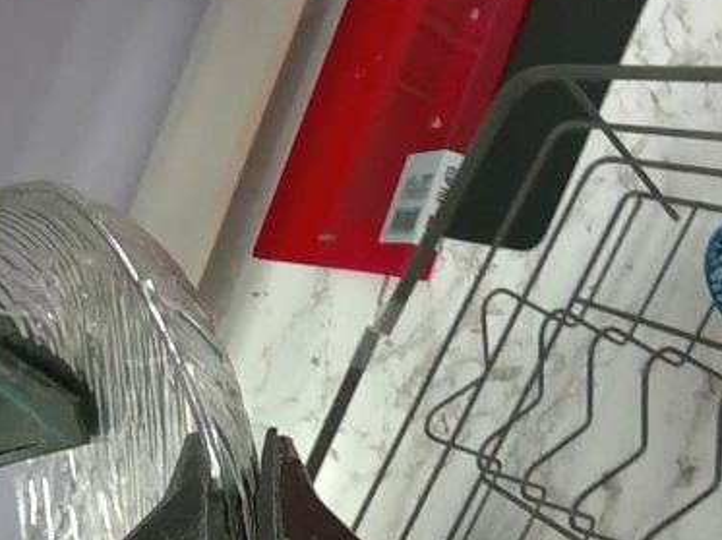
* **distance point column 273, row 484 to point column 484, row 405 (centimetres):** 37.0
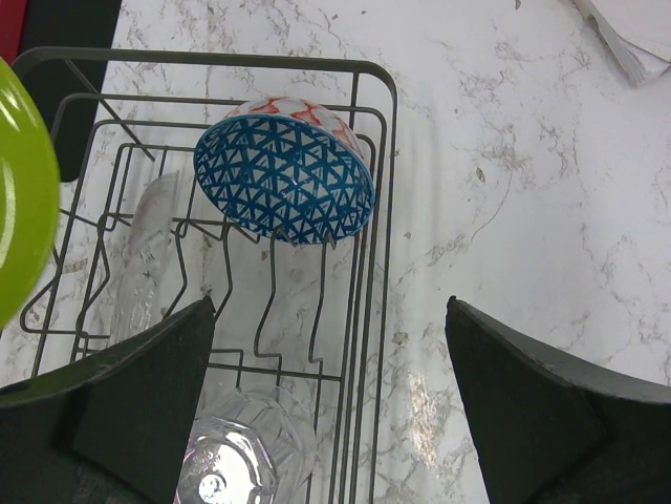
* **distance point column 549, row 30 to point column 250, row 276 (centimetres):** 34.5
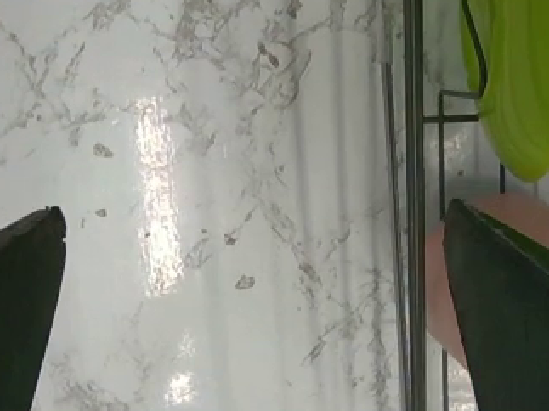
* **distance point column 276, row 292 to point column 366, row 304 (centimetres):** 4.9
